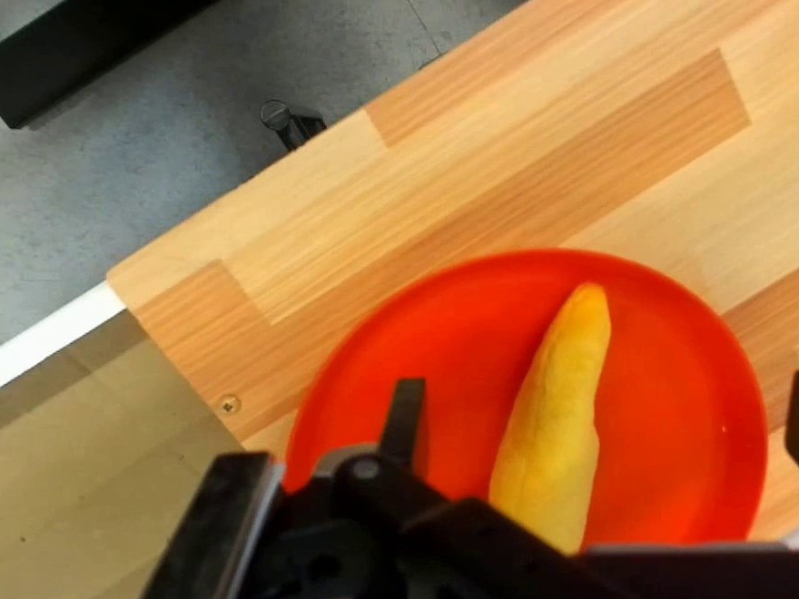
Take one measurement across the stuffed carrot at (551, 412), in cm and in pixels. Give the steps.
Real span ≈ 3.0 cm
Edges: (513, 406), (593, 420)
Apparent span = √((593 − 513)² + (420 − 406)²) = 81 px
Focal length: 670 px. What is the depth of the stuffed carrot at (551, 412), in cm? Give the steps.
Depth = focal length × real span / apparent span = 670 × 3.0 / 81 = 24.8 cm
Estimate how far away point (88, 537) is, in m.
0.351
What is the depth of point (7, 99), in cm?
67.8
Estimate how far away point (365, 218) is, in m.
0.233
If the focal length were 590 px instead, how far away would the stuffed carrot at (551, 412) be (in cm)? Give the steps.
Depth = focal length × real span / apparent span = 590 × 3.0 / 81 = 21.9 cm
